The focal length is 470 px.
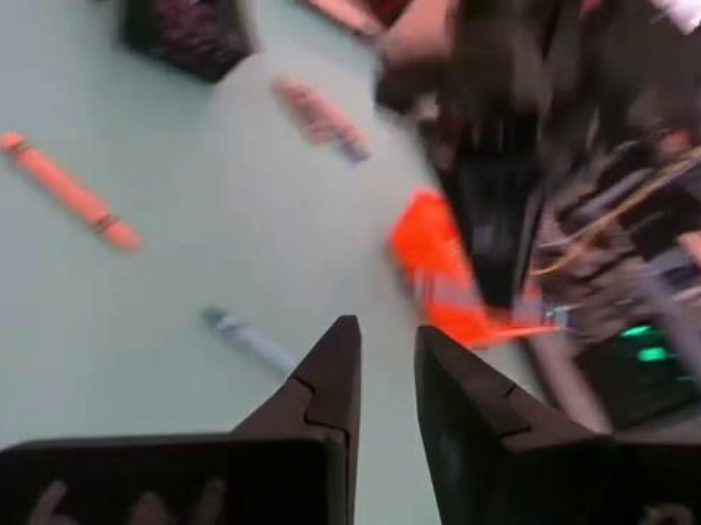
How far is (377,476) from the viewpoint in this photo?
0.900 ft

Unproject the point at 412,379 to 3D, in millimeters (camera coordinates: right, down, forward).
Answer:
(47, 89, 355)

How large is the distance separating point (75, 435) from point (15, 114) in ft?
0.662

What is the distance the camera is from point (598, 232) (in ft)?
10.302

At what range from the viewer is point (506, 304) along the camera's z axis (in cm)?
23.4

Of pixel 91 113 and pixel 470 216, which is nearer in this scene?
pixel 470 216

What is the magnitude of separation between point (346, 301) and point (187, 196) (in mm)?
140

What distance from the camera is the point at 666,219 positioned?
288.6 cm

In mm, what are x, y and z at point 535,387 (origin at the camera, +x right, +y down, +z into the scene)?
(188, 127, 476)

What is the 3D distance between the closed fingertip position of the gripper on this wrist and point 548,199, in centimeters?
14.8

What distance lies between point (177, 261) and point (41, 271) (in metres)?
0.074

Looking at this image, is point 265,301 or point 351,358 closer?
point 351,358

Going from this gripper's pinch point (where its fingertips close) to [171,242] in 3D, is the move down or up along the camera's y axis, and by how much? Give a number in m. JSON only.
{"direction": "up", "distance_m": 0.032}

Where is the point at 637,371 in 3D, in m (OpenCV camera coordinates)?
(1.506, 0.571, 2.445)

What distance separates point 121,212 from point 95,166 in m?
0.037

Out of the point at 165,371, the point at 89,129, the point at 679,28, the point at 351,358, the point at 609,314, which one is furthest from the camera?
the point at 609,314

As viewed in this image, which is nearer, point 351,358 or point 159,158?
point 351,358

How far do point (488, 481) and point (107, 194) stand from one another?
290mm

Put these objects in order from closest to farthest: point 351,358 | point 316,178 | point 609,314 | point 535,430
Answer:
point 535,430, point 351,358, point 316,178, point 609,314

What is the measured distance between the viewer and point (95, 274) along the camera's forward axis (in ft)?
0.820

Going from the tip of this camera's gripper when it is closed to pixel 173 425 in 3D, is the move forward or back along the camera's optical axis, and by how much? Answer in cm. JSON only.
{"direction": "forward", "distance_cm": 11.2}

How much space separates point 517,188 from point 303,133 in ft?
1.032

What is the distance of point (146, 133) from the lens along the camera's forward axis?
34.2 cm

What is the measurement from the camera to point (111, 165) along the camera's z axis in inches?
11.97

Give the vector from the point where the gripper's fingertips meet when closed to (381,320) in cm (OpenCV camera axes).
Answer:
(1.4, 2.7, 27.2)

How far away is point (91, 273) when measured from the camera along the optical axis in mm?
249

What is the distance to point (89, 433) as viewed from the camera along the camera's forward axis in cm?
20.2
